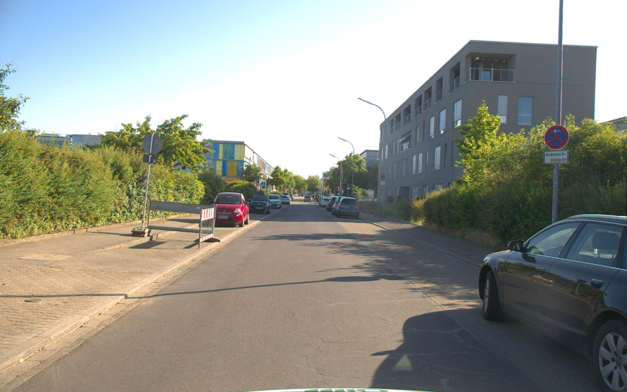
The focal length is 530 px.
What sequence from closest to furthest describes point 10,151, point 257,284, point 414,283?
point 257,284 → point 414,283 → point 10,151

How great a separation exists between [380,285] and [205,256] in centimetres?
538

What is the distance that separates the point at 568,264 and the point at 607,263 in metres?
0.38

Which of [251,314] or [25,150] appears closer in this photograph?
[251,314]

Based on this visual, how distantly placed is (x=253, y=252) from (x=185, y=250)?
1789 mm

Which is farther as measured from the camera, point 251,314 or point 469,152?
point 469,152

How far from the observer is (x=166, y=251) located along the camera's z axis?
43.2 feet

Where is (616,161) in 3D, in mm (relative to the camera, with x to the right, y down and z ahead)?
(7443, -756, 13168)

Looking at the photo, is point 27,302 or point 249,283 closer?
point 27,302

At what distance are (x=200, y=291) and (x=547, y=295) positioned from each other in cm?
518

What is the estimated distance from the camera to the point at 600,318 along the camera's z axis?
15.1ft

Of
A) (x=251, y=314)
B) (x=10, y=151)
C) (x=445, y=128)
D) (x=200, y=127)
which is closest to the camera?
(x=251, y=314)

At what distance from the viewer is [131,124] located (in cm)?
3128

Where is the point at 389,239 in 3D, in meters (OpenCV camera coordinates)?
(2.72, 1.70, 20.13)

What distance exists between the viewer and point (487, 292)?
7.43m

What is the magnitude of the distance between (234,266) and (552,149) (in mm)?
8388

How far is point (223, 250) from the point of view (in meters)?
14.5

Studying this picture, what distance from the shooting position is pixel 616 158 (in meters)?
13.2

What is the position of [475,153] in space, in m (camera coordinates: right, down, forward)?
(6.17, -1.49, 20.78)

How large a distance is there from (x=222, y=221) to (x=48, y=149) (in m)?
10.6

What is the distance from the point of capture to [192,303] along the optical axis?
7.47 metres

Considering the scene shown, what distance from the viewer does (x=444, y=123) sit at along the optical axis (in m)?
55.3

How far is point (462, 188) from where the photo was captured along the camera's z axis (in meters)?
22.2
